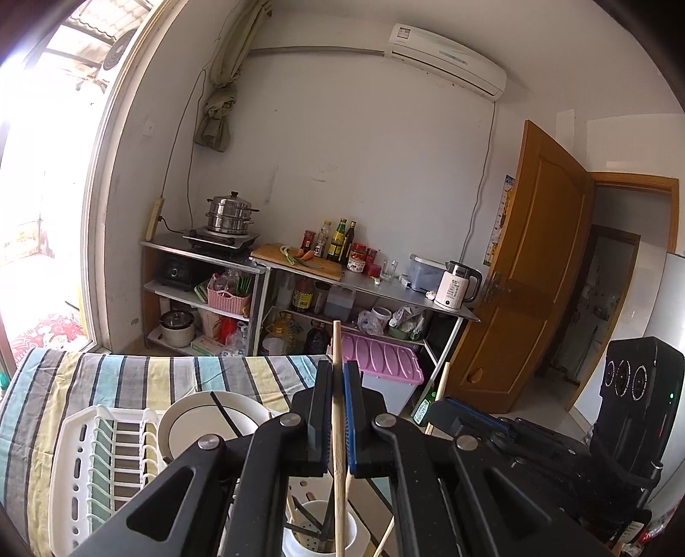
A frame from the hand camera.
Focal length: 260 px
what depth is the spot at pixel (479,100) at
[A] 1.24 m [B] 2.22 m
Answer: A
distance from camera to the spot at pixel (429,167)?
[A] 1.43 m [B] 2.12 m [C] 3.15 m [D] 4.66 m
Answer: A
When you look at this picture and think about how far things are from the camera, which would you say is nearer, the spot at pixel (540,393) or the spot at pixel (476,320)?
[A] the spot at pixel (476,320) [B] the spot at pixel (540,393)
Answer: A
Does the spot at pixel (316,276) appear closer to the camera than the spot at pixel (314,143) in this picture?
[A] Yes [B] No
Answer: A
